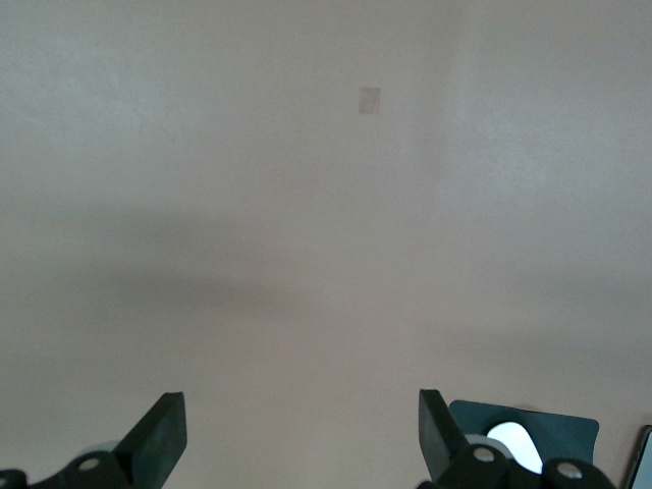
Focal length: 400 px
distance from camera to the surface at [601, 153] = 463 millimeters.
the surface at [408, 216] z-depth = 478 millimeters.
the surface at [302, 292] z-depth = 495 millimeters.
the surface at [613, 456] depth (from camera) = 531 millimeters.
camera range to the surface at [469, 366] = 510 millimeters.
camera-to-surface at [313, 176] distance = 471 millimeters.
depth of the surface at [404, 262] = 487 millimeters.
